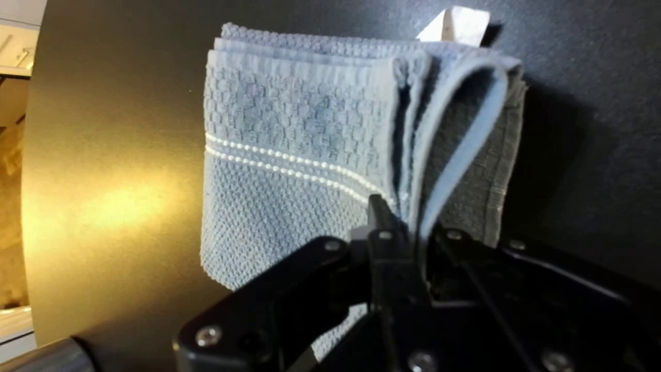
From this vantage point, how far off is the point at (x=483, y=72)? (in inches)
roughly 5.3 in

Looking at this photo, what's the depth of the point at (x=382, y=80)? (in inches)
roughly 6.2 in

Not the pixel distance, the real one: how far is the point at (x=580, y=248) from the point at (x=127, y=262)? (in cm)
roughly 42.6 cm

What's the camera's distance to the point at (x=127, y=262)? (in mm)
roughly 423 mm

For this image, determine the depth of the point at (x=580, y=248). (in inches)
roughly 7.3 in

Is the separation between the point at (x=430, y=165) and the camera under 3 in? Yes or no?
no

